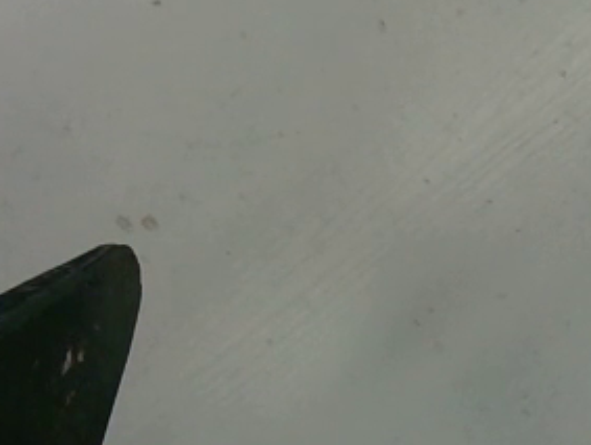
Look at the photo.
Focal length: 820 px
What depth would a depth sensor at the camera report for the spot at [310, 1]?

about 36.0 cm

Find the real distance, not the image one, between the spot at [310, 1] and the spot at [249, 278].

about 12.5 cm

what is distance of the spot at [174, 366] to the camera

about 36.5 cm

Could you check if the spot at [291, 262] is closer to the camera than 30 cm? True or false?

false

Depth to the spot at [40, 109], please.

about 37.9 cm

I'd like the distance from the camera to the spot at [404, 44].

about 35.2 cm

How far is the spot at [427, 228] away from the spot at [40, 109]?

about 18.0 cm

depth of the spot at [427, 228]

about 34.8 cm

